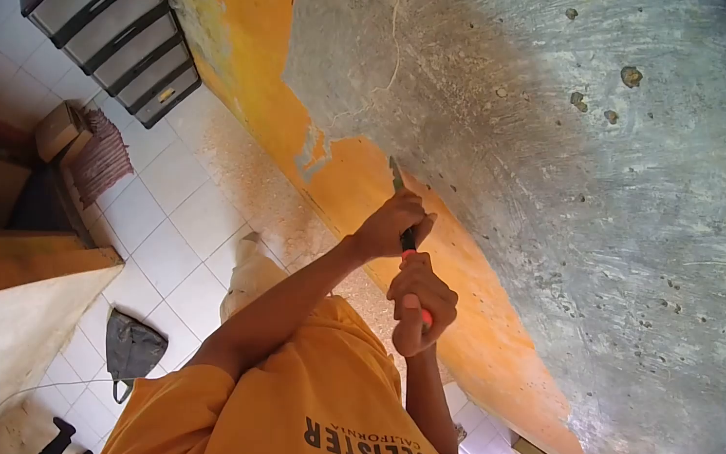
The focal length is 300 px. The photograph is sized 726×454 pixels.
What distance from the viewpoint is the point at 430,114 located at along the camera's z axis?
1.230 feet

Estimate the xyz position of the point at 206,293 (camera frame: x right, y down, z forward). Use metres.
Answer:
(-0.777, 0.323, 1.318)

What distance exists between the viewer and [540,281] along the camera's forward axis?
41.1 cm

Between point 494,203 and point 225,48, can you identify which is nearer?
point 494,203

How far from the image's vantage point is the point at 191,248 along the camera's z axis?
1.308 metres

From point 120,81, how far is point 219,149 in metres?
0.643

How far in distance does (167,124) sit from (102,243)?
2.419ft

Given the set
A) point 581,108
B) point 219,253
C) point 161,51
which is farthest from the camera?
point 219,253

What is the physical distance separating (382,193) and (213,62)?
92.2 centimetres

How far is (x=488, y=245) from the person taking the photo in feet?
1.580

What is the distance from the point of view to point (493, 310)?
635mm

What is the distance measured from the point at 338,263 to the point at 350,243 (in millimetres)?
41

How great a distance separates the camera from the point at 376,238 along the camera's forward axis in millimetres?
452

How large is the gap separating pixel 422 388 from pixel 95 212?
67.49 inches

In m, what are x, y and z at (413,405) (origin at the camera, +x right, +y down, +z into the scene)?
(0.076, 0.247, 0.362)

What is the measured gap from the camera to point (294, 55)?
514mm

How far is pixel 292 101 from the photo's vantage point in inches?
27.90

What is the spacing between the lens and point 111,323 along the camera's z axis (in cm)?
112.2

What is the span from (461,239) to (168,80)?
1391mm

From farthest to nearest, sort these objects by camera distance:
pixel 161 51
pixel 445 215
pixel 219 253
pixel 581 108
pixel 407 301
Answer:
pixel 219 253, pixel 161 51, pixel 445 215, pixel 407 301, pixel 581 108

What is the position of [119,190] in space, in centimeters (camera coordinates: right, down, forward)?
(-126.5, -22.2, 118.1)

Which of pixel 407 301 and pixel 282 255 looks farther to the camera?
pixel 282 255
